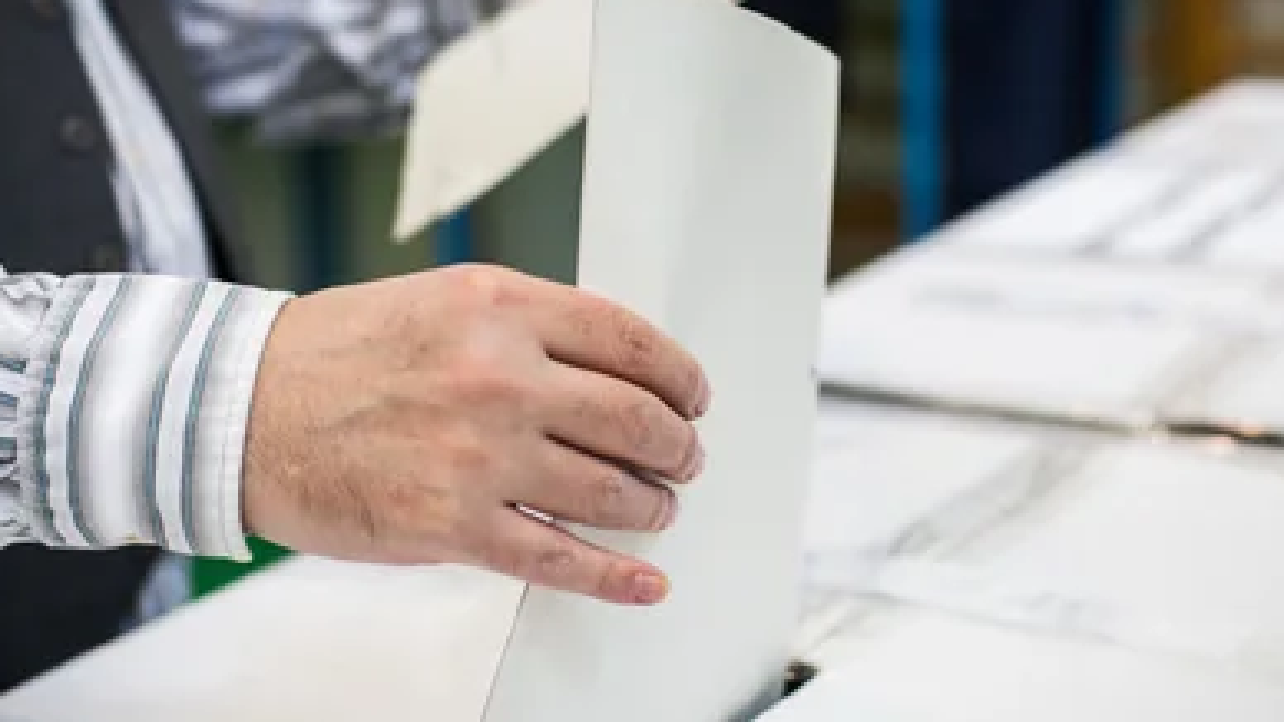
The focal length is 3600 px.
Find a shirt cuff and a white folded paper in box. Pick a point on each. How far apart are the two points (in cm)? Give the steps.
Shirt cuff: at (140, 412), depth ~ 92.8 cm
White folded paper in box: at (752, 336), depth ~ 98.0 cm
Gap in the image plane ~ 16.0 cm
Depth gap = 98.0 - 92.8 = 5.2 cm
Straight-line distance = sqrt(gap in the image plane**2 + depth gap**2) = sqrt(16.0**2 + 5.2**2) = 16.8 cm
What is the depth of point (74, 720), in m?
1.037
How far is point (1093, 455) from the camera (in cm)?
122.9
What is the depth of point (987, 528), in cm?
115.7
